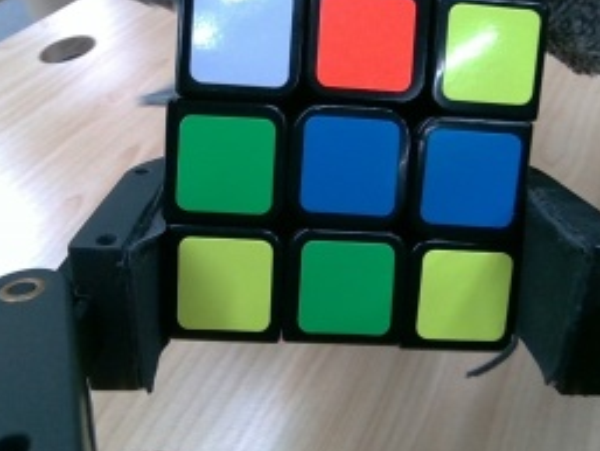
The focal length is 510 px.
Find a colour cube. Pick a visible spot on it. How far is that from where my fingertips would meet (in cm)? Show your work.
Where the fingertips would meet: pixel (320, 218), depth ≈ 11.4 cm
Colour cube: pixel (356, 108), depth ≈ 8.4 cm
Forward = object depth − fingertip depth = 8.4 − 11.4 = -3.0 cm
Right of the fingertips ≈ 0.3 cm
Down from the fingertips ≈ -2.0 cm
Straight-line distance = √(forward² + right² + down²) = √((-3.0)² + 0.3² + (-2.0)²) = 3.6 cm
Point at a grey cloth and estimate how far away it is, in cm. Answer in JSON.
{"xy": [591, 38], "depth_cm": 12.6}
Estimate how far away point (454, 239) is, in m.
0.09
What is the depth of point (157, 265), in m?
0.08
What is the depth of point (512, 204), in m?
0.09
